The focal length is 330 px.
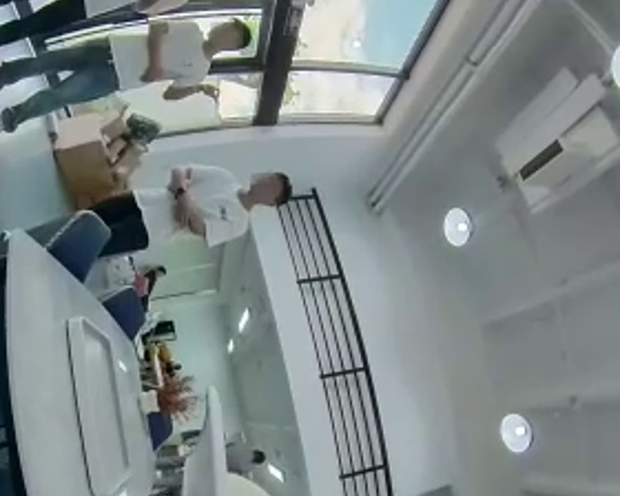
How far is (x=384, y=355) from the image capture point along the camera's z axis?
5044 mm

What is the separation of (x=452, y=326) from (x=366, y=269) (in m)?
1.62

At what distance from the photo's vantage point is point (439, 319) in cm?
551.7

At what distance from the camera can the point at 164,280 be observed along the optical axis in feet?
21.10

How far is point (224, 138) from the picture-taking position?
180.93 inches

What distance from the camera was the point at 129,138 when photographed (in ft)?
11.25

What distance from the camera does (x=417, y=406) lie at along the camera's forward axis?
4.83 m

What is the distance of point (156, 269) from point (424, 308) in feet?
16.05

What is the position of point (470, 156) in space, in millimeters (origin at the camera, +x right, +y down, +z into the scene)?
(2240, -1342, 5015)

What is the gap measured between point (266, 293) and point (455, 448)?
3.81 meters

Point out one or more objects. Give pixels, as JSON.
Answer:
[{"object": "plate", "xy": [207, 463]}]

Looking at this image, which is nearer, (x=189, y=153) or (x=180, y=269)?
(x=189, y=153)

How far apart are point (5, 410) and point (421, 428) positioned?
17.942 ft

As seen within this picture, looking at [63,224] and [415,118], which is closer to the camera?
[63,224]

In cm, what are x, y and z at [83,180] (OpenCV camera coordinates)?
(-236.0, -90.9, 324.9)

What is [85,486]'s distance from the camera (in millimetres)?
391

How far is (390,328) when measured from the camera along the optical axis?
5266 millimetres

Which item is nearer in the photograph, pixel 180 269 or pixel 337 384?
pixel 337 384
